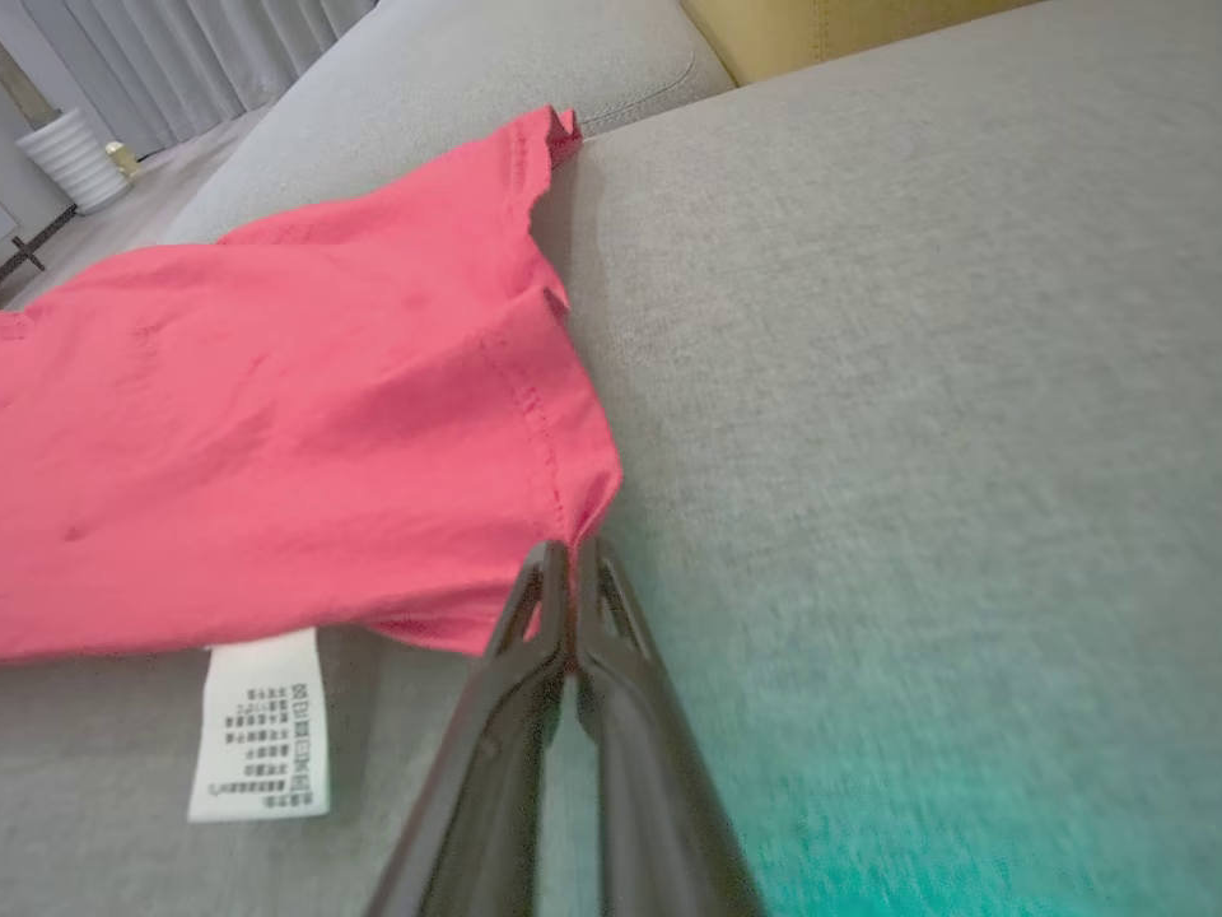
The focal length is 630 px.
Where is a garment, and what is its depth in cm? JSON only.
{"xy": [266, 443], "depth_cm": 17.9}
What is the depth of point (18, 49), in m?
2.799
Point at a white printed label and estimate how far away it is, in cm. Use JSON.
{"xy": [261, 759], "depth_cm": 11.0}
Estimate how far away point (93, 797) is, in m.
0.133
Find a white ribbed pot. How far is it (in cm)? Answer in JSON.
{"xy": [63, 148], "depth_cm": 269.9}
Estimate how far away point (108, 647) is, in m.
0.143
